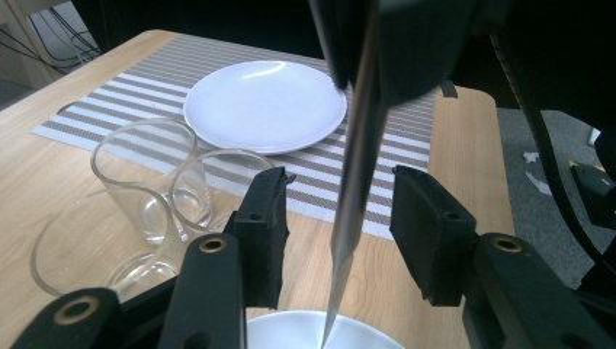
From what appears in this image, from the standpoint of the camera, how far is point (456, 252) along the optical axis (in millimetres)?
75

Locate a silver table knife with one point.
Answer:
(352, 175)

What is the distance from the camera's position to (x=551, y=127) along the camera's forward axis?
146.9cm

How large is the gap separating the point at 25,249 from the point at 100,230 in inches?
4.31

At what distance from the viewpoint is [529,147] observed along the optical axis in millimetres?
1357

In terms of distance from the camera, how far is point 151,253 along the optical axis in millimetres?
256

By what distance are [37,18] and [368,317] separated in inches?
75.10

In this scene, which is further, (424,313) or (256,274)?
(424,313)

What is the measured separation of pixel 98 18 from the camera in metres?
1.220

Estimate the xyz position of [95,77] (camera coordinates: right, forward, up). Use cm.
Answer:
(-30.9, 45.2, 14.0)

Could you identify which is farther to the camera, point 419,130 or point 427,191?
point 419,130

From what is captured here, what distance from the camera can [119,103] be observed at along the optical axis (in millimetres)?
409

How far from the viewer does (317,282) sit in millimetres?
252

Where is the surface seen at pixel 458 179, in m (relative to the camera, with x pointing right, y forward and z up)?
(0.161, 0.338, -0.006)

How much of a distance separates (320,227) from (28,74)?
1775 millimetres

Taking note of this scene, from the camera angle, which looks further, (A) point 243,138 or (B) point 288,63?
(B) point 288,63

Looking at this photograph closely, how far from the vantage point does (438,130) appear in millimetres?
397

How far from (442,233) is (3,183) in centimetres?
40.8
